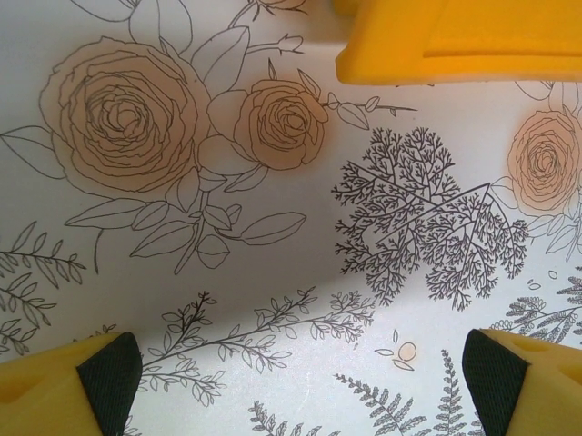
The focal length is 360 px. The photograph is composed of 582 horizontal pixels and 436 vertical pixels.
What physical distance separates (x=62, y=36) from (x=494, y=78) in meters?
0.108

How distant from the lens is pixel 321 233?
0.365 feet

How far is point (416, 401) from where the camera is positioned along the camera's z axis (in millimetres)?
131

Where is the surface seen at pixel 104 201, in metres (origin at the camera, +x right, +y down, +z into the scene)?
(-0.050, -0.005, 0.092)

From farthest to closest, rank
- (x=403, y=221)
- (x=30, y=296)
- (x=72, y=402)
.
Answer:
(x=403, y=221), (x=30, y=296), (x=72, y=402)

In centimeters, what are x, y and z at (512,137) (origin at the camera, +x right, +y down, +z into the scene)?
(8.1, -3.0, 12.9)

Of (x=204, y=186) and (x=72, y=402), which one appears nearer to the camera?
(x=72, y=402)

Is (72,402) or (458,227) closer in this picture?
(72,402)

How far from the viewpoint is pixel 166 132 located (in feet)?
0.310

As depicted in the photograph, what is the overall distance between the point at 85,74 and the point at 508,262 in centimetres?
15.3

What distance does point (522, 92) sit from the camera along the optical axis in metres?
0.128

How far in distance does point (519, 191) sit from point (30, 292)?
0.162m

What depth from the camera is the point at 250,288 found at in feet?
0.350

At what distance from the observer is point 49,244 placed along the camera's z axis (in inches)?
3.52

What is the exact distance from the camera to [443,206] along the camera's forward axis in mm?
124

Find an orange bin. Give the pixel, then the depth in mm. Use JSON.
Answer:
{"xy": [455, 41], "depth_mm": 77}

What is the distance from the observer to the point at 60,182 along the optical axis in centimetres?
8.8

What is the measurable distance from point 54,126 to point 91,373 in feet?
0.195
